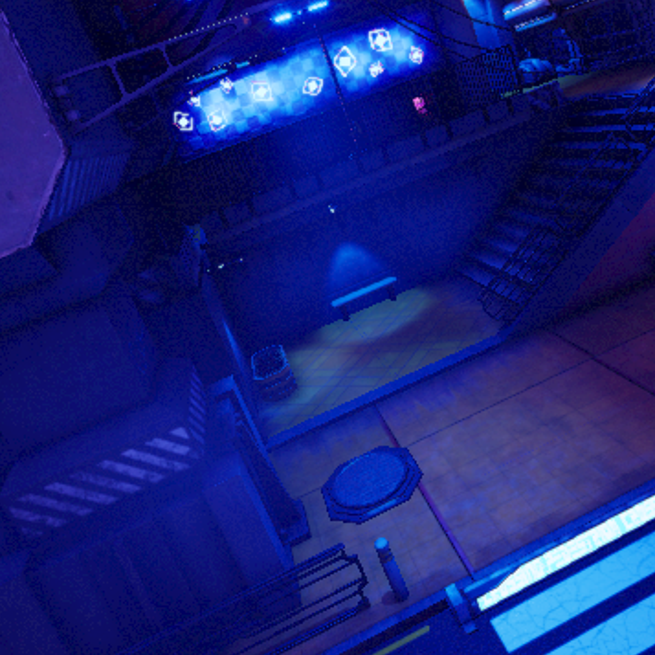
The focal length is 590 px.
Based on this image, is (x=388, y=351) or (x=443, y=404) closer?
(x=443, y=404)

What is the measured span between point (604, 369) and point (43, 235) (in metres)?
11.4

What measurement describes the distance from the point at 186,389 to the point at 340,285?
35.9 ft

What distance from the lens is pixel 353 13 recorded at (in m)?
24.6

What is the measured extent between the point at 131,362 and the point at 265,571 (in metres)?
4.01

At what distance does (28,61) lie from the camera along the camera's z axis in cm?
552

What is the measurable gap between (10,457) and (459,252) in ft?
51.1

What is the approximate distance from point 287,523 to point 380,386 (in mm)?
4838

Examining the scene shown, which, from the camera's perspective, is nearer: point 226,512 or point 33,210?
point 33,210

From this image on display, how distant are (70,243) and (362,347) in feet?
36.5

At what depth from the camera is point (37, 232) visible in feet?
19.8

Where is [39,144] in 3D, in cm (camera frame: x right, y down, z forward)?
(-280, -181, 571)

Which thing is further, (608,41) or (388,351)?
(608,41)

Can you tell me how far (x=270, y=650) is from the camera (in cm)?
997

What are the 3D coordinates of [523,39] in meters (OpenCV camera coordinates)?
(11.36, -16.66, 31.44)

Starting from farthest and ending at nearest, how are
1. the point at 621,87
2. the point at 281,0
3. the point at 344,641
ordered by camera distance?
the point at 621,87 → the point at 344,641 → the point at 281,0

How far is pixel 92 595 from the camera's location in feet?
32.4

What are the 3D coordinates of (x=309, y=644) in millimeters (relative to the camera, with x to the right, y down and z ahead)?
(-240, 4778, 9765)

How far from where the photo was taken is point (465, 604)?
30.4ft

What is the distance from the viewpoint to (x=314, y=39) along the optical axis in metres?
24.0

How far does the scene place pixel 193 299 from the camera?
13822 mm

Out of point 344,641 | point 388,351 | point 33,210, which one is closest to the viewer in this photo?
point 33,210

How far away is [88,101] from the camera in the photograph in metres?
8.07
